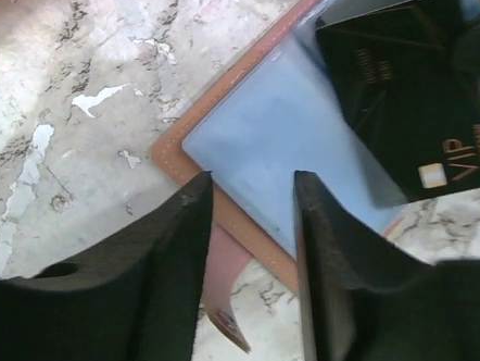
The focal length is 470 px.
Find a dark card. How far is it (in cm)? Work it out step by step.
Pixel: (407, 100)
Edges: (349, 123), (477, 84)
Span in the image = √((477 - 349)² + (123 - 84)²) = 134 px
Physical span ≈ 5.1 cm
Depth = focal length · physical span / span in the image = 470 · 5.1 / 134 = 17.9 cm
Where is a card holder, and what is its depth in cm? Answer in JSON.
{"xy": [267, 138], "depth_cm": 19.2}
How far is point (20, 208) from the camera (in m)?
0.169
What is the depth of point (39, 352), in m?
0.049
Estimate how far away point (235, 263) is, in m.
0.196
